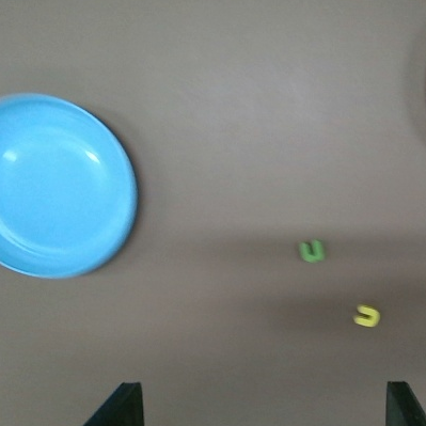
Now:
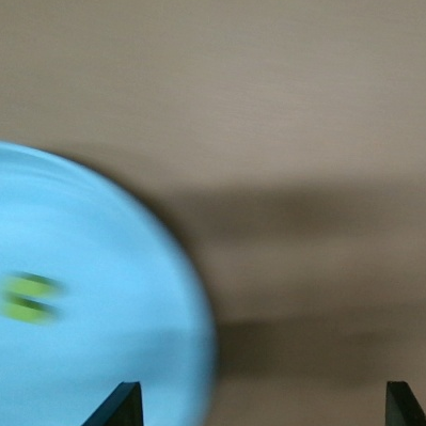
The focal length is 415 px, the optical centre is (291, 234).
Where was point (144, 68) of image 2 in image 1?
[119, 73]
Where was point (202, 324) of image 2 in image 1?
[132, 190]
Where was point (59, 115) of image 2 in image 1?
[79, 89]
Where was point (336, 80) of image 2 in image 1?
[203, 87]
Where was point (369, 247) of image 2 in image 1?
[214, 165]
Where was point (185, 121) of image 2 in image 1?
[135, 98]
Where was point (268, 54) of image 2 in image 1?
[174, 73]
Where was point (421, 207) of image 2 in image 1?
[238, 149]
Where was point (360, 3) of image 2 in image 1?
[215, 56]
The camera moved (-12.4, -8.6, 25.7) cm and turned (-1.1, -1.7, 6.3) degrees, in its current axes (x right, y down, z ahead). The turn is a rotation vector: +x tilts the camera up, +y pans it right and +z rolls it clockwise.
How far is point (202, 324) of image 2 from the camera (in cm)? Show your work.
Same point in image 1: (132, 190)
Lens distortion: small
Corrected for the turn = (132, 190) rotated by (1.1, 1.7, -6.3) degrees = (141, 199)
Shift in y = 199 - 324 = -125 px
Pixels from centre = 199 - 234 = -35 px
Depth = (focal length * move down - pixels from centre * move ahead) / shift = (415 * (-8.6) - (-35) * 25.7) / (-125) = (-3569 - (-899.5)) / (-125) = -2669.5 / (-125) = 21.4 cm
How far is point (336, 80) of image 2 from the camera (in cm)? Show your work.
Same point in image 1: (203, 87)
Lens distortion: small
Corrected for the turn = (203, 87) rotated by (1.1, 1.7, -6.3) degrees = (199, 89)
Shift in x = 199 - 336 = -137 px
Pixels from centre = 199 - 291 = -92 px
Depth = (focal length * move right - pixels from centre * move ahead) / shift = (415 * (-12.4) - (-92) * 25.7) / (-137) = (-5146 - (-2364.4)) / (-137) = -2781.6 / (-137) = 20.3 cm
